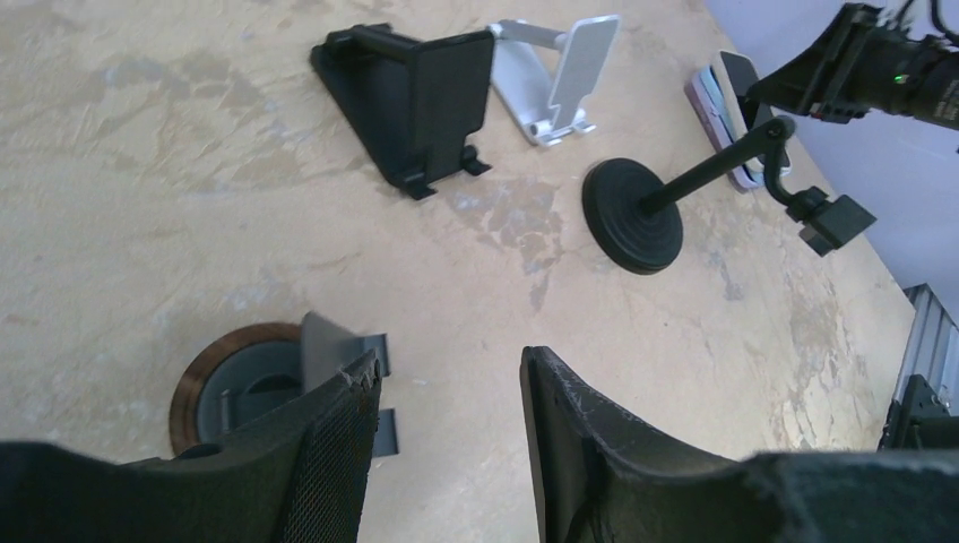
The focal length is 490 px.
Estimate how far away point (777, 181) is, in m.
0.34
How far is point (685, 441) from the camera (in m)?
0.39
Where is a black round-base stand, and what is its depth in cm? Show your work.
Position in the image: (637, 236)
Opposite edges: (603, 163), (662, 270)
Size in pixels = √((662 − 603)² + (270 − 163)²) = 122 px
True size ≈ 10.8 cm
Depth = focal length × true size ÷ size in pixels = 490 × 10.8 ÷ 122 = 43.4 cm
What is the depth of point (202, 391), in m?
0.24
